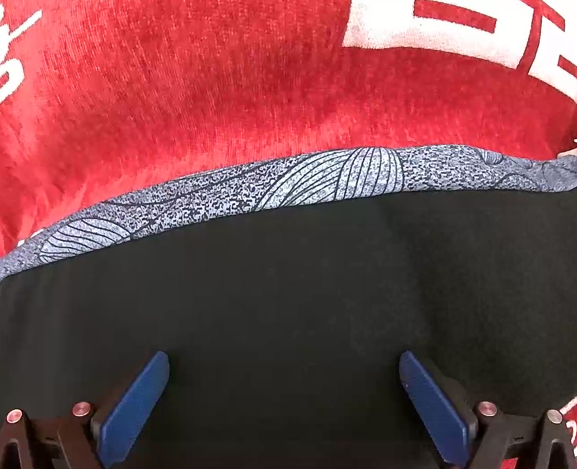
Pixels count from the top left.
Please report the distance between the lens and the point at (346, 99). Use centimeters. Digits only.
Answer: 16.8
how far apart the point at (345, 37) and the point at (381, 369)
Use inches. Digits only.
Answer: 6.9
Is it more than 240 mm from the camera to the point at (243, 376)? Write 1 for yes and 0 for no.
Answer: 0
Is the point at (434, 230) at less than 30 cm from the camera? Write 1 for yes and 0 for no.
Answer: 1
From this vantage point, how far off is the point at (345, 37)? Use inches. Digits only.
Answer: 5.2
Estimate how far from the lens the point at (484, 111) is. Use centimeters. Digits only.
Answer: 16.7
